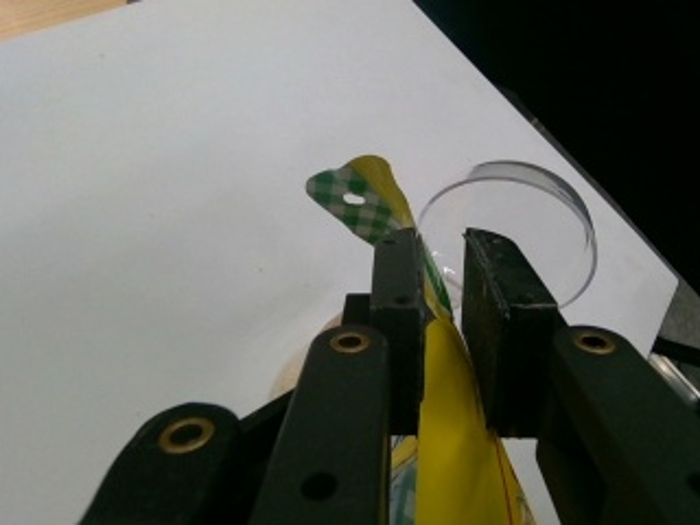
point [235, 173] z-depth ... 34 centimetres
straight-line distance point [655, 318] to point [101, 447] ... 47 centimetres
farther of point [101, 447] and point [211, 329] ... point [211, 329]
